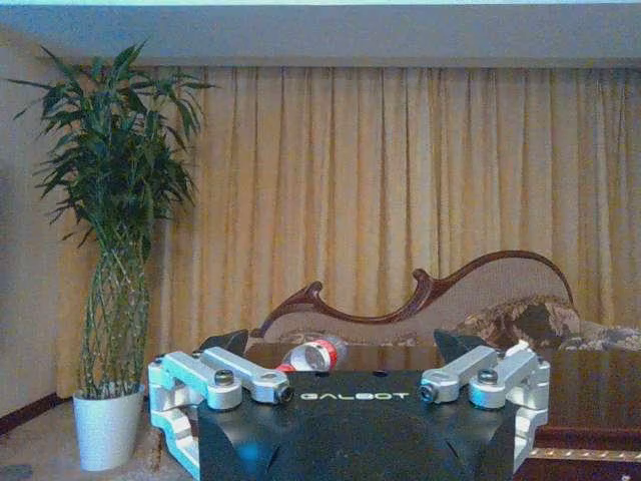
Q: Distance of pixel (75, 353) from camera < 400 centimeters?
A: yes
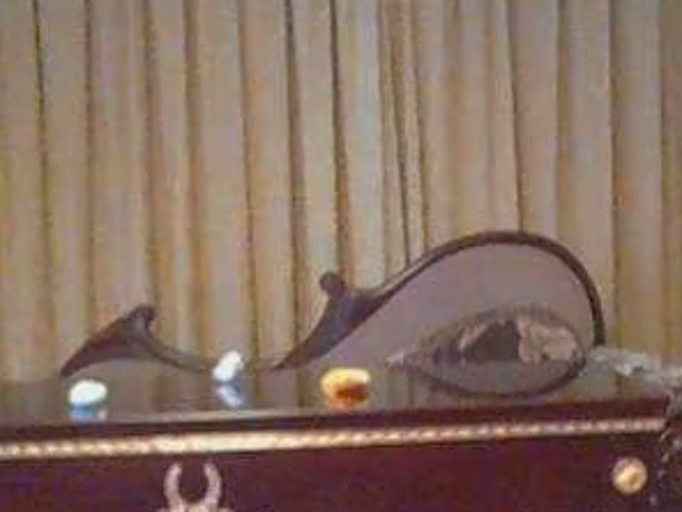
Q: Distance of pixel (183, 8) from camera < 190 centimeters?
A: no
